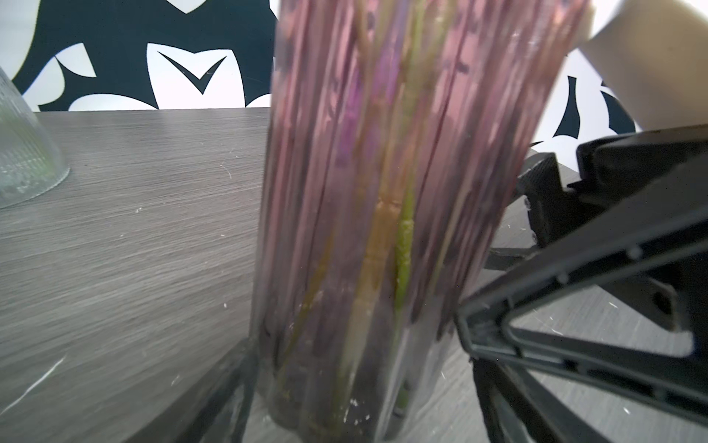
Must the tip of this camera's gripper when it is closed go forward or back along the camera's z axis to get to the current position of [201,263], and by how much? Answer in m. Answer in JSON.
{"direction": "forward", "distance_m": 0.091}

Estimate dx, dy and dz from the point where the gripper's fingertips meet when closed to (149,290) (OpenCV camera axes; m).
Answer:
(-0.141, -0.002, 0.070)

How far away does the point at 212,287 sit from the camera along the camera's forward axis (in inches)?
6.81

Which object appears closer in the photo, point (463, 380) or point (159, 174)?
point (463, 380)

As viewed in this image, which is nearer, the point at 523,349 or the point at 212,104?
the point at 523,349

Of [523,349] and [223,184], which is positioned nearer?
[523,349]

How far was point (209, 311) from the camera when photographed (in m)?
0.161

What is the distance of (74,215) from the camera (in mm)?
196

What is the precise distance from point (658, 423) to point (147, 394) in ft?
1.004

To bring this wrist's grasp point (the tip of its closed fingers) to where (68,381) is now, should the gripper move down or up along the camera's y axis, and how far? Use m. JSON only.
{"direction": "down", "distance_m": 0.028}

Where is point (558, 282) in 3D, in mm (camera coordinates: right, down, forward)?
(56, 19, 71)

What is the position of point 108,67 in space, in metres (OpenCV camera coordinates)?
(-0.338, -0.178, 0.328)

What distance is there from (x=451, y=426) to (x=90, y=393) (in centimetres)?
18.7

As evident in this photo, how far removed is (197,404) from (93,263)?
18.0 centimetres

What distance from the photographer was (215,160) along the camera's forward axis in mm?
286

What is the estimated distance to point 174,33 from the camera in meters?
0.345

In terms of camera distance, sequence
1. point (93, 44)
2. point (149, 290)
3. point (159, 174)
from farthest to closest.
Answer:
point (93, 44) → point (159, 174) → point (149, 290)

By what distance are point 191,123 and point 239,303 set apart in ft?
0.941

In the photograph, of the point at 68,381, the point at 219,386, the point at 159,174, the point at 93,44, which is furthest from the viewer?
the point at 93,44

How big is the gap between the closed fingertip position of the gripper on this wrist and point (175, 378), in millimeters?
112

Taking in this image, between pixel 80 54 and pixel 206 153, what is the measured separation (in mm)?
207

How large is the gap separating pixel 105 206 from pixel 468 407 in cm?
30.7

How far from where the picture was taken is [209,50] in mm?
375

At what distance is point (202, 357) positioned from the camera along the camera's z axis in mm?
142

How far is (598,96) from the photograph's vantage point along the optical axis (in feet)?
1.547

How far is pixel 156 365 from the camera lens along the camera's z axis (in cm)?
13.5

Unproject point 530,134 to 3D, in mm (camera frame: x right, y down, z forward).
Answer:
(48, -21, 70)
